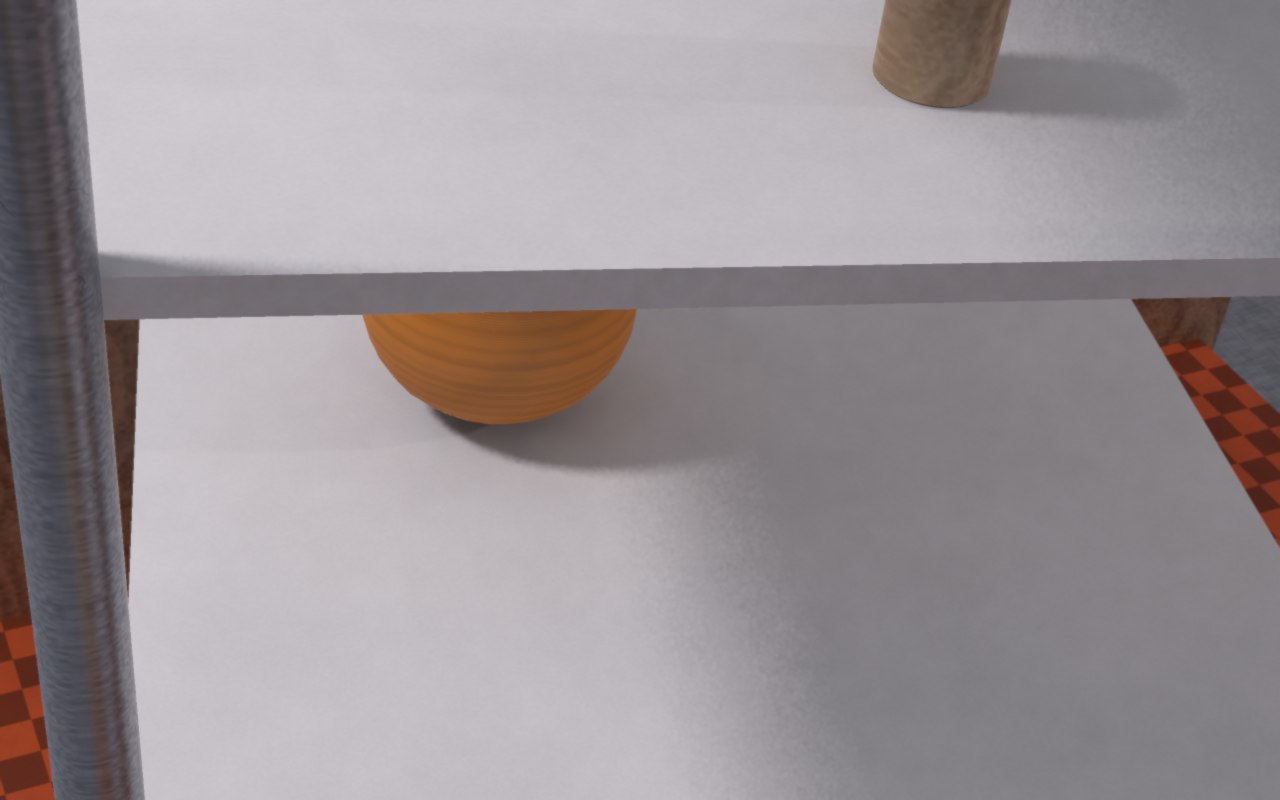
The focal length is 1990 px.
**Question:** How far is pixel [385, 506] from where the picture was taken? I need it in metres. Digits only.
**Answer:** 0.419

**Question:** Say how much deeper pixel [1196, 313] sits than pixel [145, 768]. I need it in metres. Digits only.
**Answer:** 0.606

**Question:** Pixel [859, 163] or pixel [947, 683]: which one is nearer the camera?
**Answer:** pixel [859, 163]

